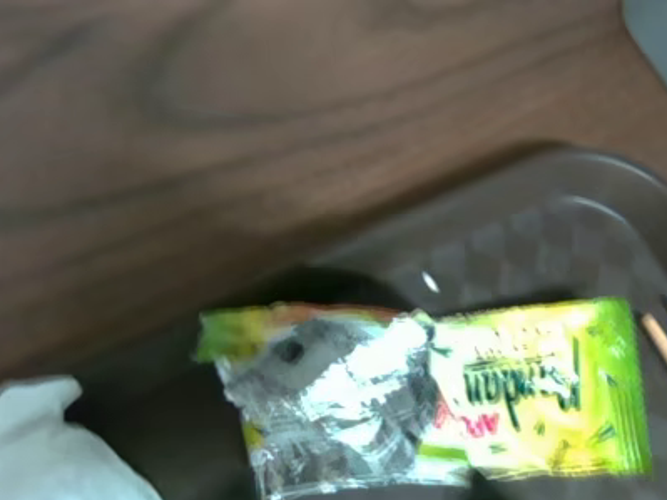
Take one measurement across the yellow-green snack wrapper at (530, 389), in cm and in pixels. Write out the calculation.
Actual size ≈ 5.3 cm
Edge pixels: (522, 308), (540, 473)
Apparent size = √((540 − 522)² + (473 − 308)²) = 166 px
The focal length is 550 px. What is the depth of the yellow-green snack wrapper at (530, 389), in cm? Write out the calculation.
Depth = focal length × actual size ÷ apparent size = 550 × 5.3 ÷ 166 = 17.6 cm
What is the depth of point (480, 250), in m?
0.195
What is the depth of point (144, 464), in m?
0.160
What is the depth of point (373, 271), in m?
0.186
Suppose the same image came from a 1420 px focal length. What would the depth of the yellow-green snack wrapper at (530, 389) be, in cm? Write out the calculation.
Depth = focal length × actual size ÷ apparent size = 1420 × 5.3 ÷ 166 = 45.3 cm
